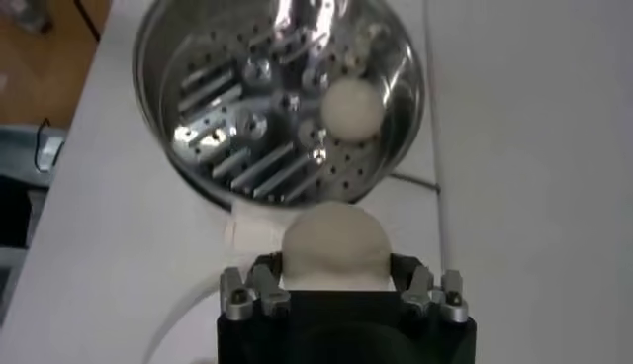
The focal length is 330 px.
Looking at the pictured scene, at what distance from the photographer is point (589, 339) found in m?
0.32

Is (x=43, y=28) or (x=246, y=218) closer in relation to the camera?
(x=246, y=218)

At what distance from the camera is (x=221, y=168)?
1.177ft

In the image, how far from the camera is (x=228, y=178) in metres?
0.36

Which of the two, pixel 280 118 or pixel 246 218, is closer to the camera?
pixel 246 218

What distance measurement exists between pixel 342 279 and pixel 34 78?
5.260 ft

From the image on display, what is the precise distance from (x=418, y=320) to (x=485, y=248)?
37.1 centimetres

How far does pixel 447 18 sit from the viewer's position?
602 mm

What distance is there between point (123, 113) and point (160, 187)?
0.14 meters

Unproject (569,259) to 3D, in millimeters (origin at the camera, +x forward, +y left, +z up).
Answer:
(341, -261, -77)

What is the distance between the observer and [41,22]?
129.9 centimetres

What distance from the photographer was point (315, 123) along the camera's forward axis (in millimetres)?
396

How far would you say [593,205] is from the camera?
12.51 inches

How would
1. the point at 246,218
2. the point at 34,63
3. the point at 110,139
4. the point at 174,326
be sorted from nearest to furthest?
1. the point at 246,218
2. the point at 174,326
3. the point at 110,139
4. the point at 34,63

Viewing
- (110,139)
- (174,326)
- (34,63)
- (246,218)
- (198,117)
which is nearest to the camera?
(246,218)

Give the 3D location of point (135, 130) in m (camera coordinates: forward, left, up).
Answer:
(0.503, 0.286, 0.086)

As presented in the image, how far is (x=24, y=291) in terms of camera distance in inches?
16.21

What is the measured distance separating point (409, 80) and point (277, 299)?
0.946ft

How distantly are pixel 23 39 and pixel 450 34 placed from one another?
63.86 inches

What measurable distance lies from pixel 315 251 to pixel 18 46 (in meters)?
1.70

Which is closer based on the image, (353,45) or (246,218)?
(246,218)

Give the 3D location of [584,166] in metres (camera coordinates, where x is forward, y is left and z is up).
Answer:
(0.330, -0.268, 0.019)

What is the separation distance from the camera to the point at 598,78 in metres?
0.32
